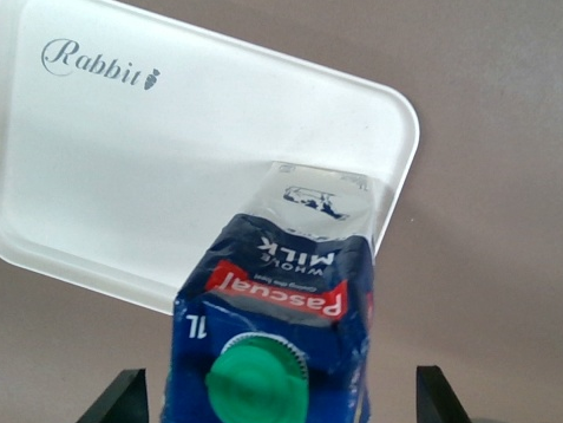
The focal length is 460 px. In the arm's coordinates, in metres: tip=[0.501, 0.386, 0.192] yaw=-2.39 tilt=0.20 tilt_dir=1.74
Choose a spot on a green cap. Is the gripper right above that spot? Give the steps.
Green cap: at (255, 392)
Spot straight below the gripper: (282, 375)
Error right in the image ≈ -0.005 m
Error up in the image ≈ 0.011 m (as if seen from straight overhead; perspective puts the point's pixel below the landing spot)
Image right, in the arm's axes = (cos(yaw), sin(yaw)) = (cos(-2.39), sin(-2.39)) = (-0.731, -0.683)
Image up, in the arm's axes = (-sin(yaw), cos(yaw)) = (0.683, -0.731)
Move = error right × image right + error up × image up = -0.005 × (-0.731, -0.683) + 0.011 × (0.683, -0.731) = (0.011, -0.005) m
Goal = tip + move = (0.501, 0.386) + (0.011, -0.005) = (0.512, 0.381) m
Length of the move = √(0.011² + (-0.005)²) = 0.012 m
Lined up (within 0.02 m)? 0.012 < 0.02, so yes
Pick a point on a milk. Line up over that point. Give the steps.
Milk: at (273, 337)
Spot straight below the gripper: (282, 375)
Error right in the image ≈ 0.001 m
Error up in the image ≈ 0.025 m
Image right, in the arm's axes = (cos(yaw), sin(yaw)) = (cos(-2.39), sin(-2.39)) = (-0.731, -0.683)
Image up, in the arm's axes = (-sin(yaw), cos(yaw)) = (0.683, -0.731)
Move = error right × image right + error up × image up = 0.001 × (-0.731, -0.683) + 0.025 × (0.683, -0.731) = (0.016, -0.019) m
Goal = tip + move = (0.501, 0.386) + (0.016, -0.019) = (0.517, 0.367) m
Length of the move = √(0.016² + (-0.019)²) = 0.025 m
Already lined up (within 0.02 m)? 0.025 ≥ 0.02, so no
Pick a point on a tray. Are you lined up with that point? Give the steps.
Tray: at (190, 158)
Spot straight below the gripper: (282, 375)
Error right in the image ≈ -0.098 m
Error up in the image ≈ 0.045 m
Image right, in the arm's axes = (cos(yaw), sin(yaw)) = (cos(-2.39), sin(-2.39)) = (-0.731, -0.683)
Image up, in the arm's axes = (-sin(yaw), cos(yaw)) = (0.683, -0.731)
Move = error right × image right + error up × image up = -0.098 × (-0.731, -0.683) + 0.045 × (0.683, -0.731) = (0.102, 0.034) m
Goal = tip + move = (0.501, 0.386) + (0.102, 0.034) = (0.603, 0.420) m
Length of the move = √(0.102² + 0.034²) = 0.108 m
Lined up (within 0.02 m)? 0.108 ≥ 0.02, so no
